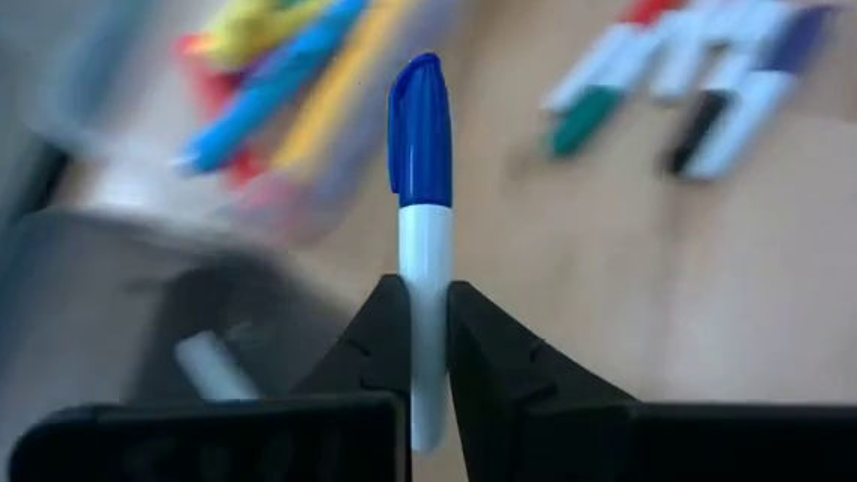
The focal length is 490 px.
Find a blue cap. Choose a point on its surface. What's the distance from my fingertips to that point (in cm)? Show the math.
Where the fingertips would meet: pixel (434, 301), depth ≈ 11.0 cm
Blue cap: pixel (420, 166), depth ≈ 11.2 cm
Ahead = object depth - fingertip depth = 11.2 - 11.0 = 0.2 cm
Right of the fingertips ≈ -0.3 cm
Down from the fingertips ≈ -3.0 cm
Total distance = sqrt(ahead^2 + right^2 + down^2) = sqrt(0.2^2 + (-0.3)^2 + (-3.0)^2) = 3.0 cm
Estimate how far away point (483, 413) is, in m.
0.073
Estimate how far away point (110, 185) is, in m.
0.307
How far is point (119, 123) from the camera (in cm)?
32.1
